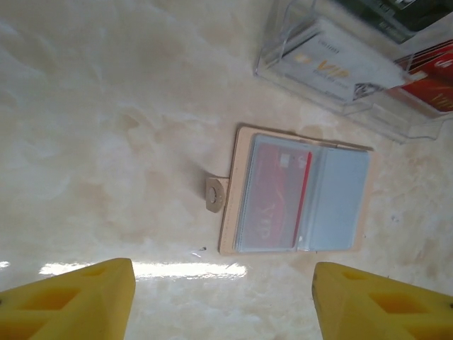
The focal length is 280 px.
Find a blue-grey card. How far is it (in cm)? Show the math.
Location: (338, 202)
Endpoints: (324, 250), (343, 149)
Span in the image = sqrt((343 - 324)^2 + (250 - 149)^2) = 103 px
Actual span: about 9.6 cm
Depth = focal length * actual span / span in the image = 280 * 9.6 / 103 = 26.1 cm
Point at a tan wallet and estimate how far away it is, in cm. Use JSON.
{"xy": [228, 213], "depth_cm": 22.2}
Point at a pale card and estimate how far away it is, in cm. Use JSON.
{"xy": [333, 66], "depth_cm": 20.0}
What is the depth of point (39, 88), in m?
0.161
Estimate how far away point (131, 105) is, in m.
0.183
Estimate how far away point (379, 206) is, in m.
0.297
